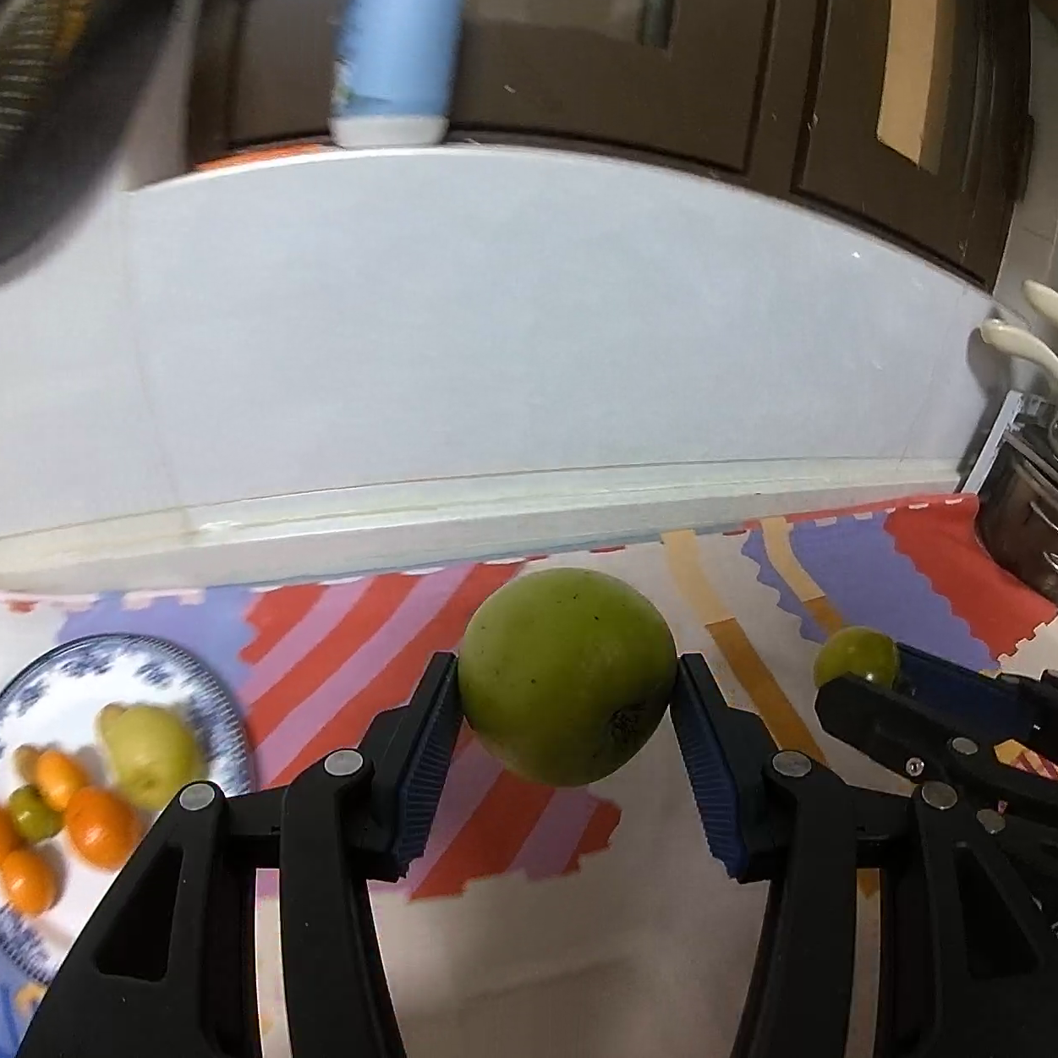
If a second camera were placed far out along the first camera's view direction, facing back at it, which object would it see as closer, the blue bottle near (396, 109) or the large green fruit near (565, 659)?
the blue bottle
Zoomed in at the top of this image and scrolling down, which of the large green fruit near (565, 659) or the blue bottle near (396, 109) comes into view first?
the blue bottle
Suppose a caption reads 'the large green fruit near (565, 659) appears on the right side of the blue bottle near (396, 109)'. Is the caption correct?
yes
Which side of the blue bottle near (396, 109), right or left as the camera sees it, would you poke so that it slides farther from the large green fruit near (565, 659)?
right
